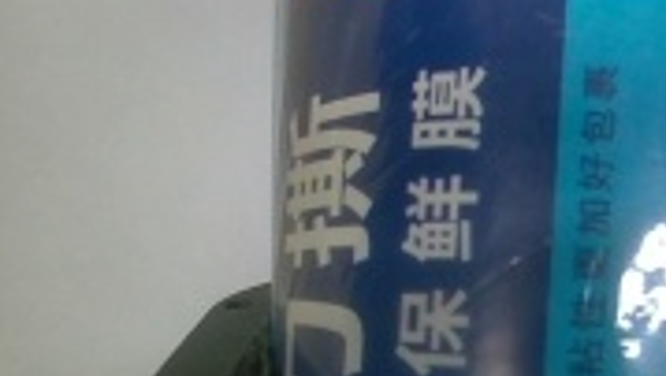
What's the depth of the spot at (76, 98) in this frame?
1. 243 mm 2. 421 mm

1

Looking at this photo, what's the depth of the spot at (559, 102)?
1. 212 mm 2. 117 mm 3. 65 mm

3

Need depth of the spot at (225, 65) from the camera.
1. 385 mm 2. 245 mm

2

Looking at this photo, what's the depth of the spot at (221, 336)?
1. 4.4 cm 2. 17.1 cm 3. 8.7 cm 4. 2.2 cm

3

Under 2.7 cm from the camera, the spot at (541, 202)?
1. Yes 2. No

2

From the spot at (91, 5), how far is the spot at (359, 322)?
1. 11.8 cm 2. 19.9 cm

2

